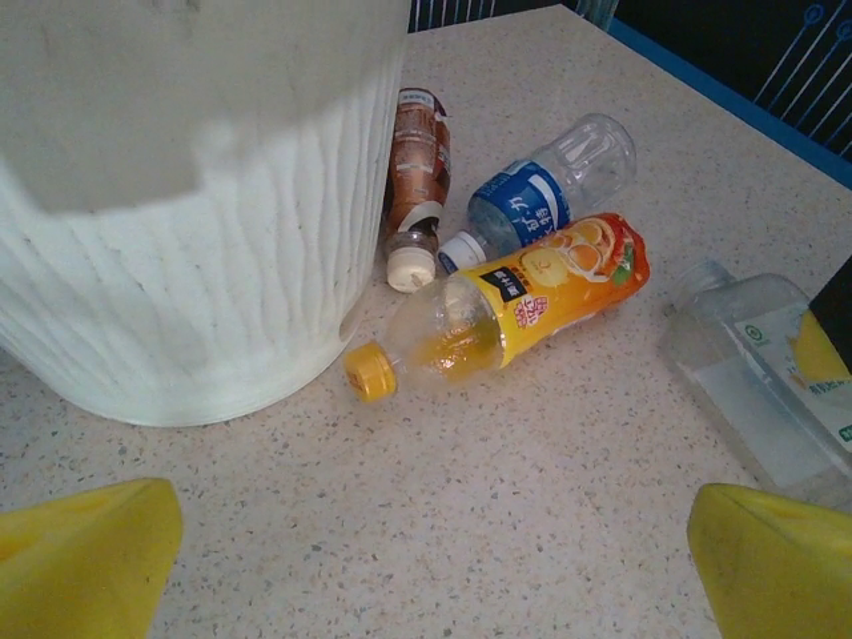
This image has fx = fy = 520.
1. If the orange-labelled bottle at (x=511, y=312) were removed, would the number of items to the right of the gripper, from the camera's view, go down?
Yes.
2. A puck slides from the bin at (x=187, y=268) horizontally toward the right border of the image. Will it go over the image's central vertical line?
Yes.
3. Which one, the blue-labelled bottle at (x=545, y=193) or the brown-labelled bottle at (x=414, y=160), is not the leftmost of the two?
The blue-labelled bottle.
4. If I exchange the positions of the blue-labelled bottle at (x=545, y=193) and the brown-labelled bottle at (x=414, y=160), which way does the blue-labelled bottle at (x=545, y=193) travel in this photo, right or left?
Left.
